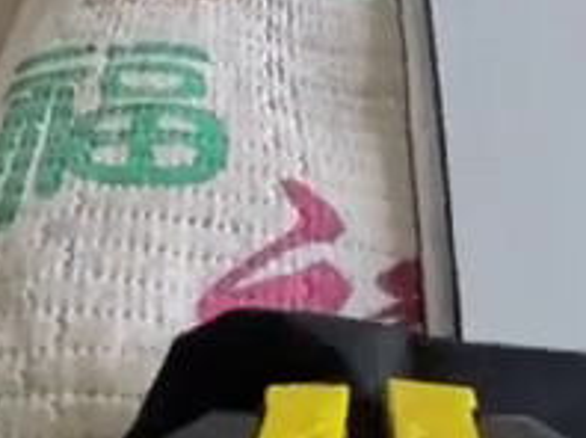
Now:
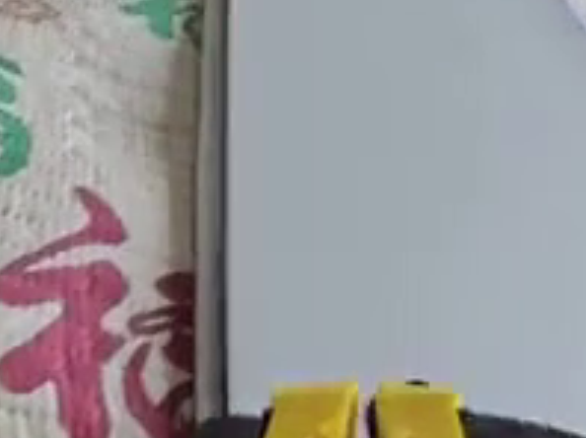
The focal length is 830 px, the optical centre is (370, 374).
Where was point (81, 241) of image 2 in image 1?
[293, 242]
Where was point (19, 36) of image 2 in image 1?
[201, 18]
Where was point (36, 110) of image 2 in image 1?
[230, 100]
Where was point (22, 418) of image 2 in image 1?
out of view
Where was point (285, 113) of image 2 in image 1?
[501, 57]
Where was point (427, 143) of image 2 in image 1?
out of view
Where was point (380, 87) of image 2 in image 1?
out of view
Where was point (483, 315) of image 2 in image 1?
out of view
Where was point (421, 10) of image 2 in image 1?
out of view
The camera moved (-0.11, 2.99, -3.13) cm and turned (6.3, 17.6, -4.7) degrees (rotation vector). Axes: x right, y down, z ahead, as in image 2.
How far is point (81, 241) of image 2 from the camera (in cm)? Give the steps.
Match in image 1: (293, 242)
Lens distortion: too large to triangulate
Depth by eye ≈ 30.5 cm
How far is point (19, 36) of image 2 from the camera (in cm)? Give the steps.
Match in image 1: (201, 18)
Lens distortion: too large to triangulate
Depth by eye ≈ 37.3 cm
